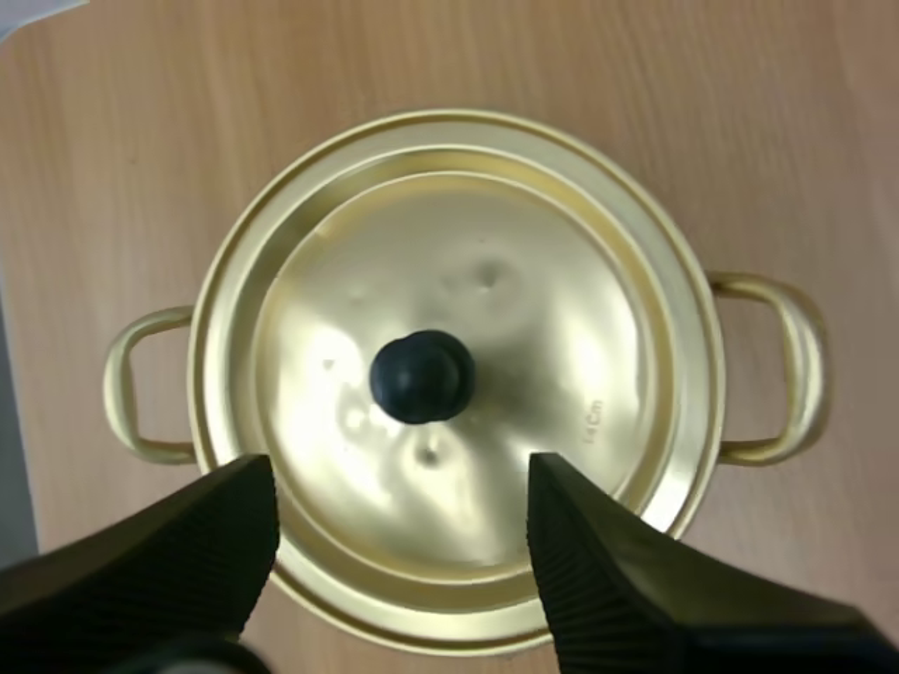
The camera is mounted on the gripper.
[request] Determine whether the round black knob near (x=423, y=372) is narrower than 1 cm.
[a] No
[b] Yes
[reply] a
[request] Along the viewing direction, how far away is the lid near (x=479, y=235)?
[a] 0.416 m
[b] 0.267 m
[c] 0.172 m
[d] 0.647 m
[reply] c
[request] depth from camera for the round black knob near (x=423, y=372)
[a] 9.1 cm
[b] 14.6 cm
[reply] b
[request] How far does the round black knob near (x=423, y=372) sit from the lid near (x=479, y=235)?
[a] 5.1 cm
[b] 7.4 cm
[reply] a
